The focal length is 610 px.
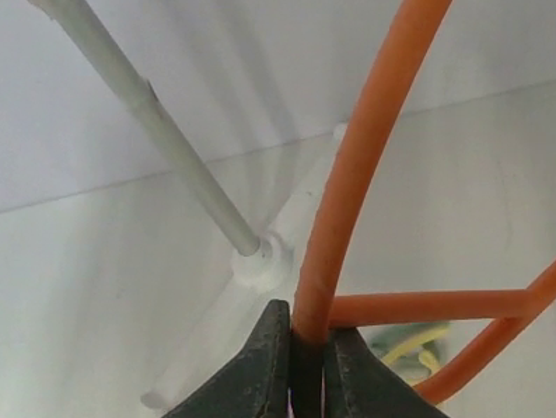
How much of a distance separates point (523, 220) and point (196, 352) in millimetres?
330

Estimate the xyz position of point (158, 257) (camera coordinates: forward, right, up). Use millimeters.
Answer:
(701, -135, -56)

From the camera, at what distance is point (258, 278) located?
23.60 inches

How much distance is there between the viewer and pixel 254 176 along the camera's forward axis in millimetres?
716

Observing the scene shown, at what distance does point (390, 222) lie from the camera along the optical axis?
1.961 ft

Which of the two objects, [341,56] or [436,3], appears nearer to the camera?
[436,3]

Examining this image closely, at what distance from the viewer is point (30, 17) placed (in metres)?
0.614

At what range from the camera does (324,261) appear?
0.374 feet

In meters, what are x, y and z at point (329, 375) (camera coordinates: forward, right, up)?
(0.104, 0.009, -0.029)

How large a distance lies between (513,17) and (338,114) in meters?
0.206

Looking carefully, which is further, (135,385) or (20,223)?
(20,223)

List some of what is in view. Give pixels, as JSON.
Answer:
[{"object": "orange hanger", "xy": [376, 118]}]

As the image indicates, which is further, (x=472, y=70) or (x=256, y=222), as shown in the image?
(x=256, y=222)

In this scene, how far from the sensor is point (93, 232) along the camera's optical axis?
77.3cm

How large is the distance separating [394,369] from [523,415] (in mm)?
108

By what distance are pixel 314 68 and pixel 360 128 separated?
0.543 metres

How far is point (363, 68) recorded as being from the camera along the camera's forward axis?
62.9 centimetres

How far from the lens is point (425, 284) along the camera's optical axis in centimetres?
54.1
